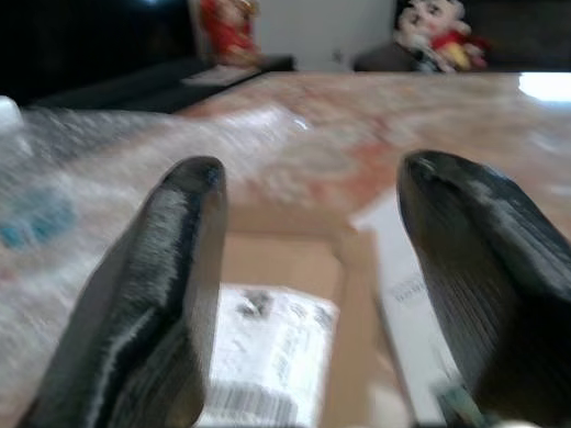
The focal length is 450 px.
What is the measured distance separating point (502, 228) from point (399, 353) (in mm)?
184

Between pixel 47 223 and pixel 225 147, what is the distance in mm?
133

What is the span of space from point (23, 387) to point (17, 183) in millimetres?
132

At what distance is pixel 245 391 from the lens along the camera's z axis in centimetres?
21.4

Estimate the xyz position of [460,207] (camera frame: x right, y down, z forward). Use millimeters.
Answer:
(27, -1, 71)

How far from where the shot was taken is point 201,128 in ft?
0.985

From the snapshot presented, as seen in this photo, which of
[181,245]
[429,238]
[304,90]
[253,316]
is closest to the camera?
[181,245]

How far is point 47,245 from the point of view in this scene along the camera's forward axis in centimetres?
30.0

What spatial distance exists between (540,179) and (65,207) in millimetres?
402

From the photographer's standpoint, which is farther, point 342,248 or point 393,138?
point 393,138

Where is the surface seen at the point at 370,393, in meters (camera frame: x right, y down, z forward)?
(0.041, 0.087, 0.220)

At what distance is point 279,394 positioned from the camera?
214 millimetres

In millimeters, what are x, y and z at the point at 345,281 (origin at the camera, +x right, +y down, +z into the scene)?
(38, 43, 289)

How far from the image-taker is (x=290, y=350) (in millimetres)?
237

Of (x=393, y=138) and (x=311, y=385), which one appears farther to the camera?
(x=393, y=138)

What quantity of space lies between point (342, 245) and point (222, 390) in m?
0.144

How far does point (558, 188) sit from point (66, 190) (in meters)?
0.402

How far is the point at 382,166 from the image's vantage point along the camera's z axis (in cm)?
46.7

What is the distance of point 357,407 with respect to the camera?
0.211 metres

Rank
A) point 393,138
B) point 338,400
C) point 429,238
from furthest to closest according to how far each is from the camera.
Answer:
point 393,138
point 338,400
point 429,238

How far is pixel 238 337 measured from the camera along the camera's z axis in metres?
0.246

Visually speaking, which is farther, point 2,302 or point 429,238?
point 2,302

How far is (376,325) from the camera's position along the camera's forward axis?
10.11 inches
